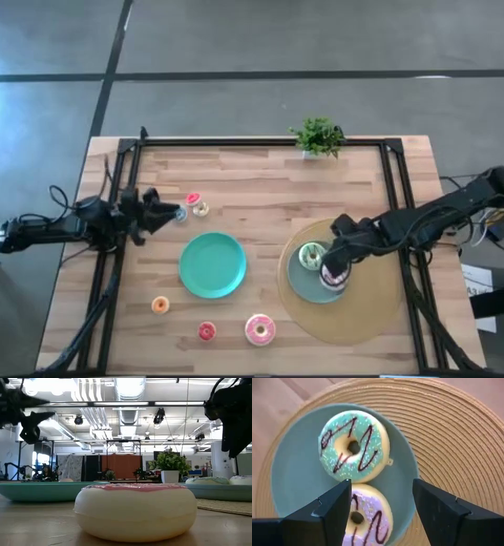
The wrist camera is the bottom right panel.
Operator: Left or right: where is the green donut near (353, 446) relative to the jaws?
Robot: left
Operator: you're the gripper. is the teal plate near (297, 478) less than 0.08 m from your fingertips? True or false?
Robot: false
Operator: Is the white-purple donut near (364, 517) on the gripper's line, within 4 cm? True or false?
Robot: false
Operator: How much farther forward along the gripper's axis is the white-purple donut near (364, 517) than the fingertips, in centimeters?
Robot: 3.5
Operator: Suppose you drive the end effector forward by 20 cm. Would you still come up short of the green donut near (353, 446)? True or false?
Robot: false
